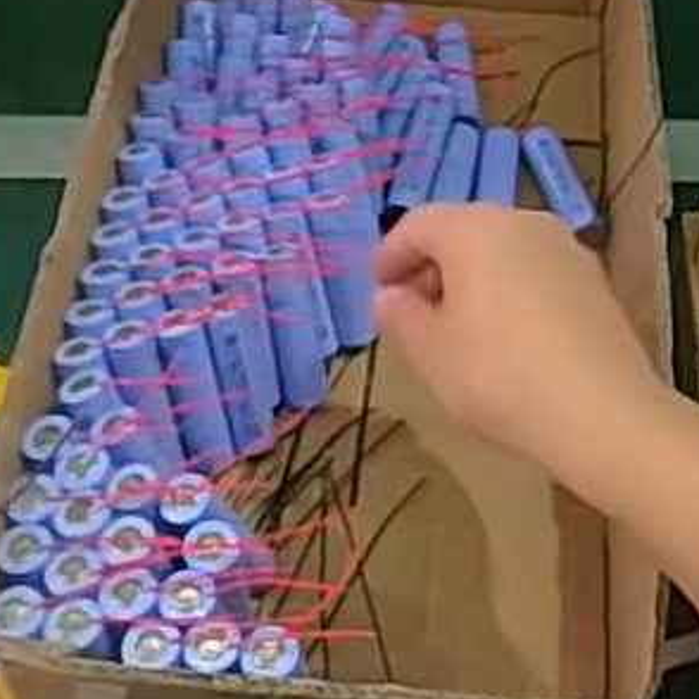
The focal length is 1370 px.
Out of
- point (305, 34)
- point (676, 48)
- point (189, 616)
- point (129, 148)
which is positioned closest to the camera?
point (189, 616)

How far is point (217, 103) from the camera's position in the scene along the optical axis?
0.598m

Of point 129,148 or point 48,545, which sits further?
point 129,148

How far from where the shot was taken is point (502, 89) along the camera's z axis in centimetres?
66.1

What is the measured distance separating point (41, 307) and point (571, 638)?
226 millimetres

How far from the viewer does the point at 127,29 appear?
1.903 feet

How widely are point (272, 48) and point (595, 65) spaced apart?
16.7 cm

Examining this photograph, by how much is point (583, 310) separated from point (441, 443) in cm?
14.3

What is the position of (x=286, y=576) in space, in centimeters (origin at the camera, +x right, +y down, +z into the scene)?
(-2.3, 8.4, 52.1)

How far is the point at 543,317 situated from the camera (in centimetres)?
41.9

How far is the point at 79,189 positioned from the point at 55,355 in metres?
0.074

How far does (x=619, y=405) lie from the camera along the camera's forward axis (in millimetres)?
406

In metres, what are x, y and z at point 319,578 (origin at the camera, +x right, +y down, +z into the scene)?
(-0.010, 0.085, 0.520)

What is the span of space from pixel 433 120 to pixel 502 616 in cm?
23.9

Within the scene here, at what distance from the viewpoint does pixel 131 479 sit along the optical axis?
1.553 feet

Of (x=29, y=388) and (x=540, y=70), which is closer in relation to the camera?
(x=29, y=388)

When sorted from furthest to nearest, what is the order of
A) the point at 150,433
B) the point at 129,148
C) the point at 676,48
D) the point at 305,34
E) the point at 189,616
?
the point at 676,48 → the point at 305,34 → the point at 129,148 → the point at 150,433 → the point at 189,616

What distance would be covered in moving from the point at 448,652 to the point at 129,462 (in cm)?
13.3

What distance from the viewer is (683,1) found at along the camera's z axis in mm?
1443

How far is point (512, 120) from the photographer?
2.151 ft

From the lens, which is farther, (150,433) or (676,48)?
(676,48)

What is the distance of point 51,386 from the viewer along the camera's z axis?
503 millimetres

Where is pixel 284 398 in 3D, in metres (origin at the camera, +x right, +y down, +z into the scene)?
(-0.025, 0.019, 0.556)
